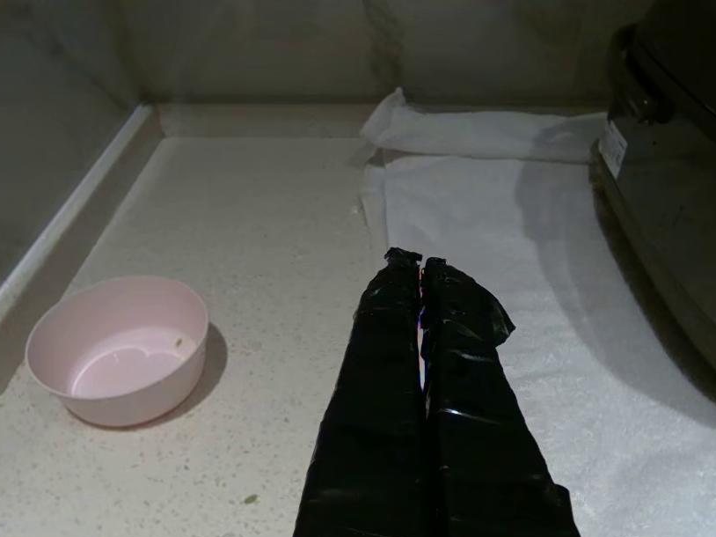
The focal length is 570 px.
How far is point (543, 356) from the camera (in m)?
0.416
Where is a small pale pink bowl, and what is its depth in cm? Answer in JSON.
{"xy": [118, 342], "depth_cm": 42.5}
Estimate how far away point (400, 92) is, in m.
0.612
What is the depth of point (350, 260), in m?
0.504
